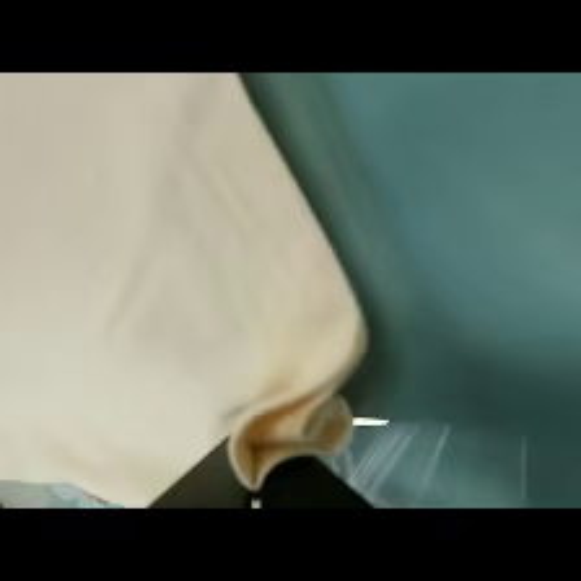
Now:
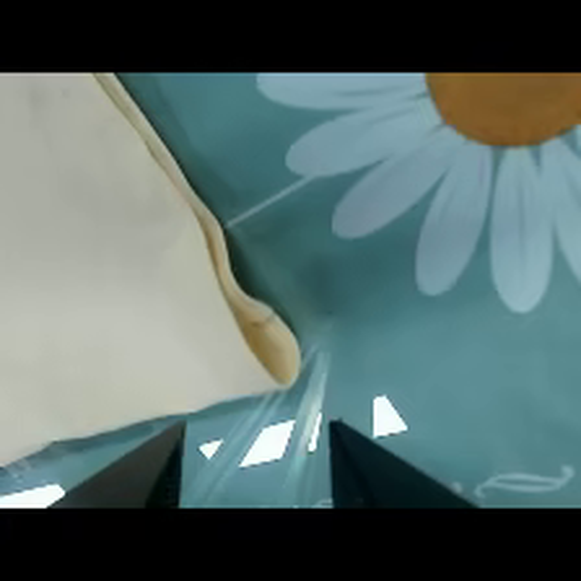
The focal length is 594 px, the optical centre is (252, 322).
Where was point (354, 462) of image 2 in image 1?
on the gripper
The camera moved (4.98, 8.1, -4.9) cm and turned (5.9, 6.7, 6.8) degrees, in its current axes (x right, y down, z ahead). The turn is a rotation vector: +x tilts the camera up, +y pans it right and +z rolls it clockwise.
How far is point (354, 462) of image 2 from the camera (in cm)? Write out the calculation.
Match in image 1: it moves with the camera, so can't triangulate
Depth ≈ 16.5 cm
